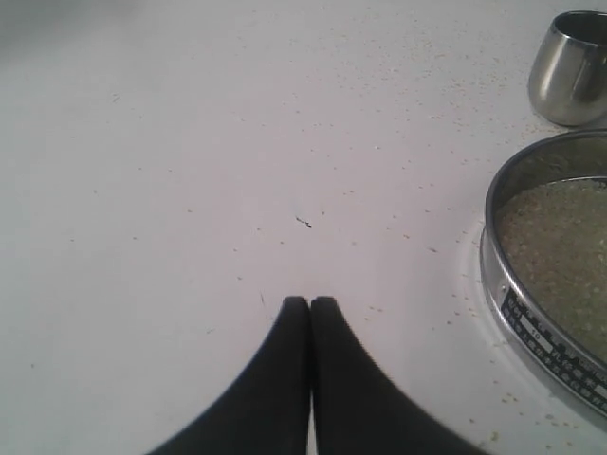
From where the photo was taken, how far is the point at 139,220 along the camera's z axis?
0.333 m

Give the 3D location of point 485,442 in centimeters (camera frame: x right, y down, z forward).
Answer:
(8.5, 10.9, 21.9)

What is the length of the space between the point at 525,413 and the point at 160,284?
0.212 meters

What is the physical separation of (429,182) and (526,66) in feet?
0.714

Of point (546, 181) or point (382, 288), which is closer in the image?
point (382, 288)

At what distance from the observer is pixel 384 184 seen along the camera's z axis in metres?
0.355

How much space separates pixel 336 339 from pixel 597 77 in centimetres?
36.4

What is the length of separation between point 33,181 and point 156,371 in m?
0.205

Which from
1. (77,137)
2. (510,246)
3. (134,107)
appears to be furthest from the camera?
(134,107)

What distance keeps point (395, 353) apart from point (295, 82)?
1.004ft

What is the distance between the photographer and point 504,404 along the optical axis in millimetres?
232

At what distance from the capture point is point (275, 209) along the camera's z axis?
0.337 meters

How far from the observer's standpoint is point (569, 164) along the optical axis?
328 mm

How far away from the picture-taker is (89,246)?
0.315 metres

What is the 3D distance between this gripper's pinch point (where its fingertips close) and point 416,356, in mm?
153

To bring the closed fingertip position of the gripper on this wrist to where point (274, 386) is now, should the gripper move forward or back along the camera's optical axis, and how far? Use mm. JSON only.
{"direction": "back", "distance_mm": 43}

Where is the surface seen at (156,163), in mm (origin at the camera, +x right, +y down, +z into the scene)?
(-117, -35, 380)

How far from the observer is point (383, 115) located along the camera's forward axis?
425mm

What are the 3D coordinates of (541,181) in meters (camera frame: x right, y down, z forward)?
(0.167, -0.017, 0.328)

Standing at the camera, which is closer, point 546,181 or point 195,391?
point 195,391

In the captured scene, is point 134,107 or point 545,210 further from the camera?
point 134,107

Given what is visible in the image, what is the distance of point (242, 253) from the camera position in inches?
12.11

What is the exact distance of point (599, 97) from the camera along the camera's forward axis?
0.368 meters

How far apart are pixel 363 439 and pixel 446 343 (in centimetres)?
21.3

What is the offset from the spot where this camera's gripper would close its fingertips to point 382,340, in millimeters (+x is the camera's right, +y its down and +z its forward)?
(43, 42, 139)

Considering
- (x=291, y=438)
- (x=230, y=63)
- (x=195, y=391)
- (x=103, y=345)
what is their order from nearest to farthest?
(x=291, y=438) < (x=195, y=391) < (x=103, y=345) < (x=230, y=63)

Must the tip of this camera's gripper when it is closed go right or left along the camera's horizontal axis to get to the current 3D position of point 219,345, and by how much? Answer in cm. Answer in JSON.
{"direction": "left", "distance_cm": 4.7}
